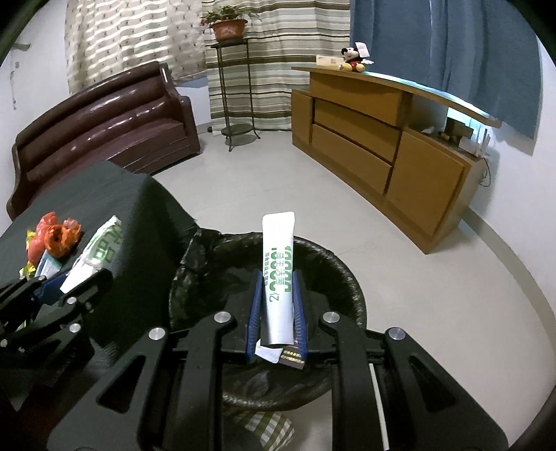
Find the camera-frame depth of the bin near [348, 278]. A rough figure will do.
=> around 253 mm
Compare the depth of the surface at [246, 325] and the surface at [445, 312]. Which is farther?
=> the surface at [445, 312]
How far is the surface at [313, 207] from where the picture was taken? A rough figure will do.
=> around 1101 mm
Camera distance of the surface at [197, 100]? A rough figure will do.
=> around 1804 mm
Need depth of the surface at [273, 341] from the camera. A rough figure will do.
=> around 96 mm
